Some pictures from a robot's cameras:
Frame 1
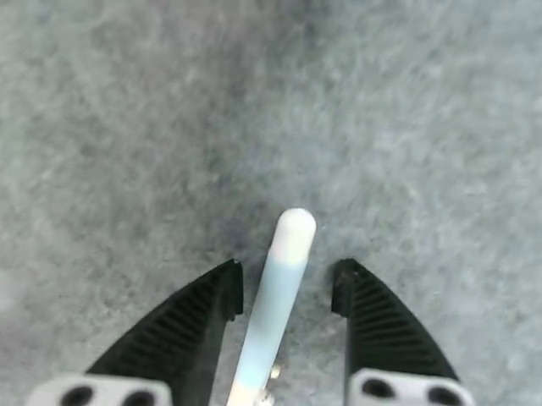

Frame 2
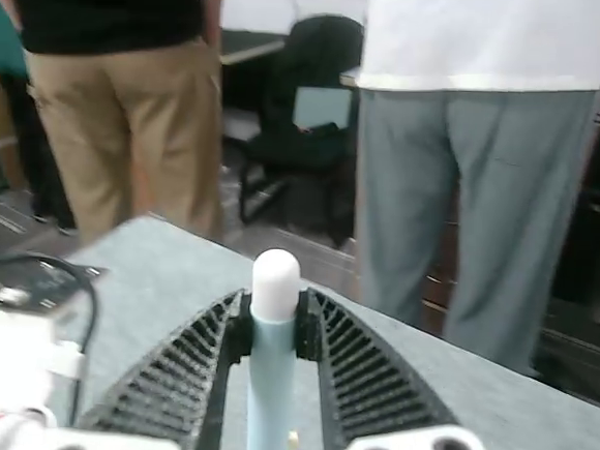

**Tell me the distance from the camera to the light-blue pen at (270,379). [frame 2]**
13.7 cm

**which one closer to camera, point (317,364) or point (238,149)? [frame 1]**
point (238,149)

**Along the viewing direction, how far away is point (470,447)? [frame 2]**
7.3 cm

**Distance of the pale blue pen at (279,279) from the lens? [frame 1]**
13.9 cm

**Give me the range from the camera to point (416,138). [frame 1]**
11.9 cm

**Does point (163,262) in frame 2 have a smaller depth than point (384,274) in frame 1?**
no

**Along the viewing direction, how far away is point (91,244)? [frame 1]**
15.2 cm

